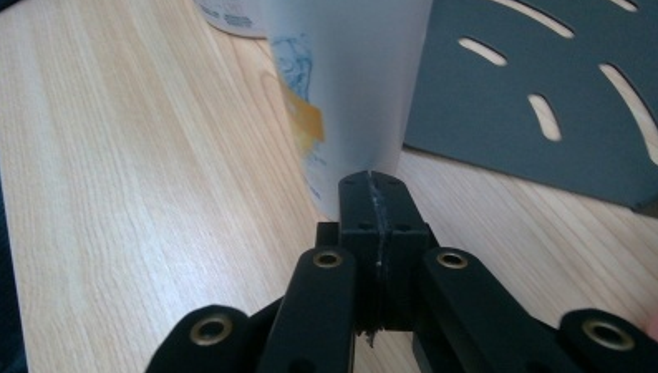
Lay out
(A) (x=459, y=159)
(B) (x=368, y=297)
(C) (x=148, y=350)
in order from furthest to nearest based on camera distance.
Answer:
(A) (x=459, y=159) → (C) (x=148, y=350) → (B) (x=368, y=297)

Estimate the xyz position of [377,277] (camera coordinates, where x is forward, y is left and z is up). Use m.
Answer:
(0.081, -0.011, -0.021)

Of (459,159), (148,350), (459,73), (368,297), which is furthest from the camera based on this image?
(459,73)

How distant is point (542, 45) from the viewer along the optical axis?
0.581ft

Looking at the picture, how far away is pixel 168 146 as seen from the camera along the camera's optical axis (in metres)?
0.163

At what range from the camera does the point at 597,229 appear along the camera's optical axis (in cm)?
13.3

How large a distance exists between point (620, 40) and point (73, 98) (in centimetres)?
27.4

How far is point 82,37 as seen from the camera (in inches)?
7.94

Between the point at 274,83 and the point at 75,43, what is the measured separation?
0.393ft

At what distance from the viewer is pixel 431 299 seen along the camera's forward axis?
0.222 ft

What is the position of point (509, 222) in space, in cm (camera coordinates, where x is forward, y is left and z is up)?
(13.7, -6.9, -1.4)

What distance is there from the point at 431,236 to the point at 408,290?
0.014m

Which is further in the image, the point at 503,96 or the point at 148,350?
the point at 503,96

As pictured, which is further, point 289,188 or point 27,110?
point 27,110

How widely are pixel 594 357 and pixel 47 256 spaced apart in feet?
0.574

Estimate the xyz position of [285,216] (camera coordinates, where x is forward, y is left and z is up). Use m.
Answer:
(0.144, 0.017, -0.012)

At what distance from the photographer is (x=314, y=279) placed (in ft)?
0.221

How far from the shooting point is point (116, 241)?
14.3 cm

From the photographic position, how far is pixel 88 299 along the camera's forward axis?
5.25 inches

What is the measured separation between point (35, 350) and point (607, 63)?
0.267m

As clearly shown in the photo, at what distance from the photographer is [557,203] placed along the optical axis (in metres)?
0.139

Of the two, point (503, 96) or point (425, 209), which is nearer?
point (425, 209)

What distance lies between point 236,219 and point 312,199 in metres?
0.031
